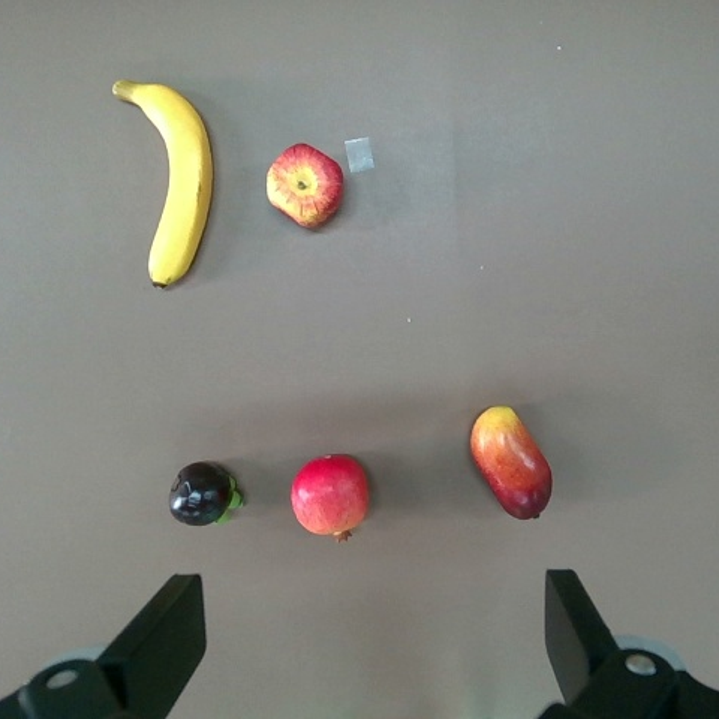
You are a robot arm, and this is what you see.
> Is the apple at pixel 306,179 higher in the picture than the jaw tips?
yes
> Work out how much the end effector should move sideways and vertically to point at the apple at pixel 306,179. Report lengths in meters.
0.086 m to the left, then 0.196 m up
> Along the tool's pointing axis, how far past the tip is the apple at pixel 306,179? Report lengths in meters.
0.365 m
